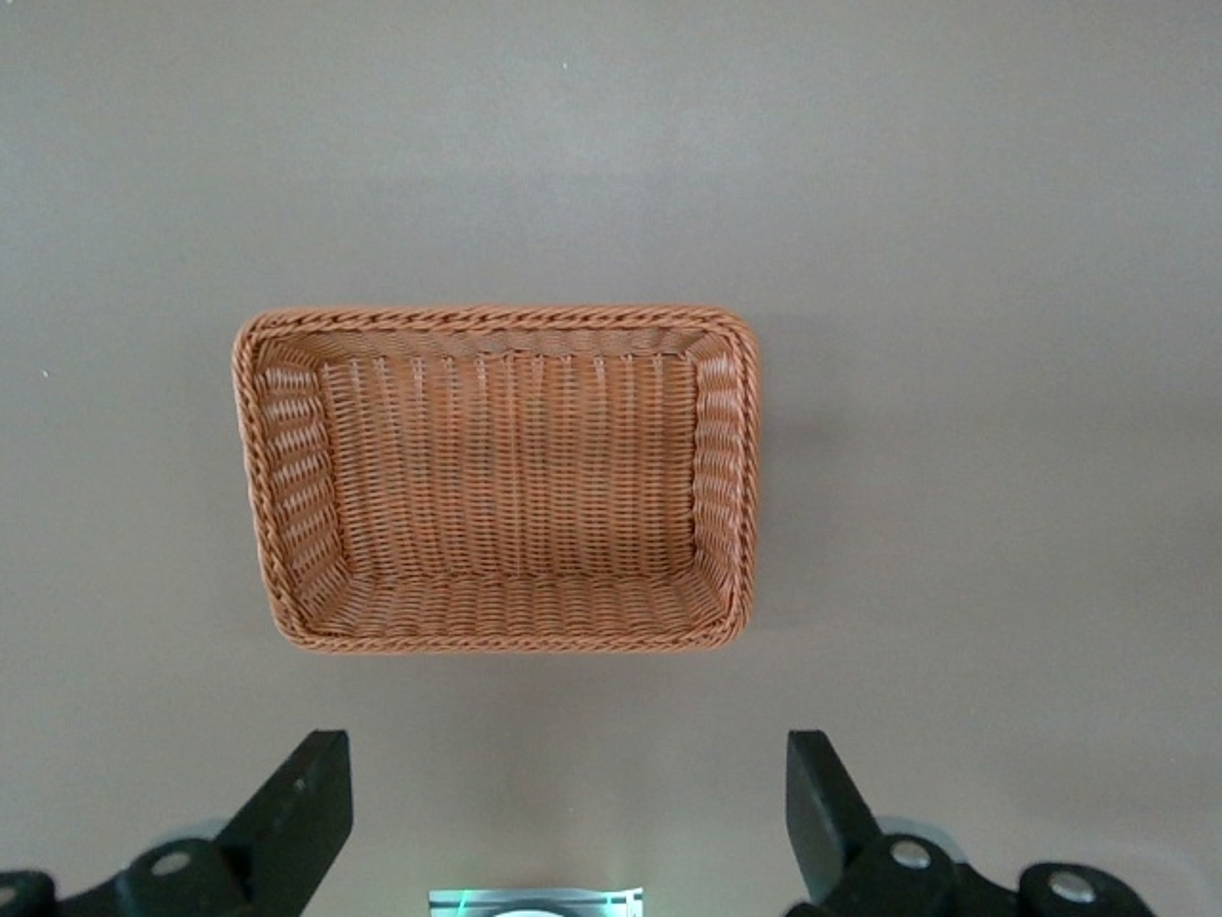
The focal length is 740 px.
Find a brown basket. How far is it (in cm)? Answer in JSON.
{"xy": [482, 478], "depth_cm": 56.0}
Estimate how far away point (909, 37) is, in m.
0.487
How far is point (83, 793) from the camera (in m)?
0.630
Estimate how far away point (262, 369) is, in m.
0.484
